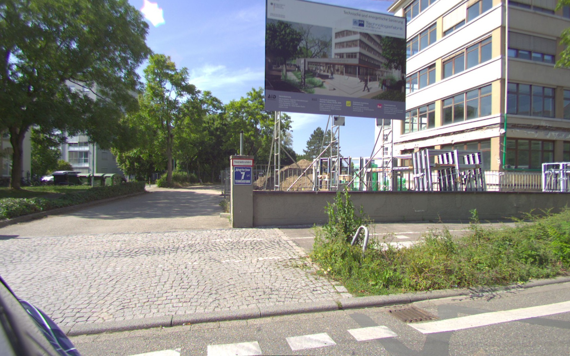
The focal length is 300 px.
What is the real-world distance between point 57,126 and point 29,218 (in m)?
5.95

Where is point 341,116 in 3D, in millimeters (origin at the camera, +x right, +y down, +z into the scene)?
(1978, -1909, 9636)

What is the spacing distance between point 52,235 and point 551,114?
3210 centimetres

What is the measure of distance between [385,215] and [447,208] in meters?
2.37

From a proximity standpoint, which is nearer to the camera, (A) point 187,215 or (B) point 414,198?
(B) point 414,198

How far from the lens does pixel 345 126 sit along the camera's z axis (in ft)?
31.6

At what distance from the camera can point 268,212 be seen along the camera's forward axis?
849cm

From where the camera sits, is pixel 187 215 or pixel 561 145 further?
pixel 561 145

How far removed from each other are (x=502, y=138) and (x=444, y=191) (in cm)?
1668

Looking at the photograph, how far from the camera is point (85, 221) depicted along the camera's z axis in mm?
9122

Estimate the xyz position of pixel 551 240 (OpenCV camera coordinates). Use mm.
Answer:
(5144, 1178, 5633)

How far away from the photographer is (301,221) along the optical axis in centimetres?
874

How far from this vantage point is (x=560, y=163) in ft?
69.0

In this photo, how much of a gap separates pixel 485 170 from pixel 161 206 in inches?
562

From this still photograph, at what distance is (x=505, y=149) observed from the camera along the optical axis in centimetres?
2199

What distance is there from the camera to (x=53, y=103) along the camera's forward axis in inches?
614

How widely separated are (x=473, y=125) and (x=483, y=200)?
55.5 ft

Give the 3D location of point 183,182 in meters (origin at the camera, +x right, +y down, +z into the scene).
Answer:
(-13.32, 0.69, 40.71)

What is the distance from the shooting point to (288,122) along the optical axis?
35.3 m

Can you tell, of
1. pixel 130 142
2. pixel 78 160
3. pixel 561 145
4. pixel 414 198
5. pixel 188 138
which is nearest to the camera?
pixel 414 198

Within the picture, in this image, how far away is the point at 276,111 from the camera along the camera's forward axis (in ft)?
31.4

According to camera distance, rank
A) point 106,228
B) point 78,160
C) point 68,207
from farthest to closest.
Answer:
point 78,160 > point 68,207 > point 106,228

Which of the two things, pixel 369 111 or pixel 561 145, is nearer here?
pixel 369 111
